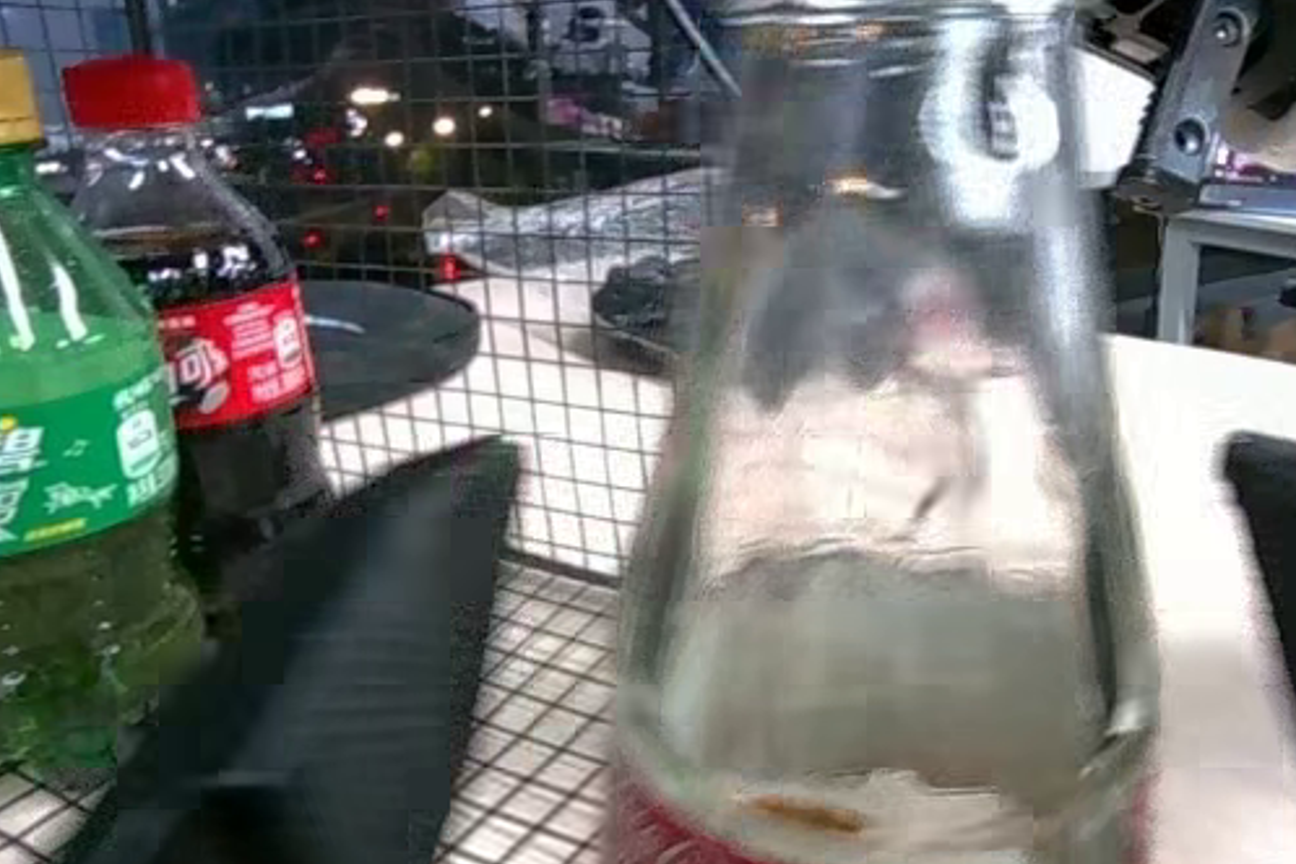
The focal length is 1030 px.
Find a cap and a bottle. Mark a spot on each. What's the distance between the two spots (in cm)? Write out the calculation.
Cap: pixel (134, 92), depth ≈ 25.2 cm
Bottle: pixel (74, 615), depth ≈ 23.5 cm
Offset in the image plane ≈ 12.7 cm
Depth offset = 25.2 - 23.5 = 1.7 cm
Distance = √(offset in the image plane² + depth offset²) = √(12.7² + 1.7²) = 12.8 cm
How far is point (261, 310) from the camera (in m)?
0.29
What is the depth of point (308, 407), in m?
0.31
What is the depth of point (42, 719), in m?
0.24
